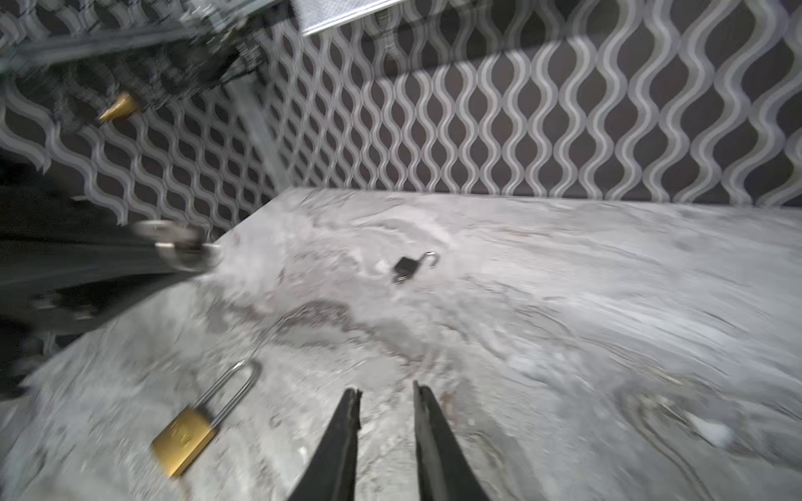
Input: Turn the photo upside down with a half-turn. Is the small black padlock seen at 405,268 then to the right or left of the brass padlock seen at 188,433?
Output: Left.
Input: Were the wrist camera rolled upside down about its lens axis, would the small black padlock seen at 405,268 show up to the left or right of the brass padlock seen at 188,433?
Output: Left.
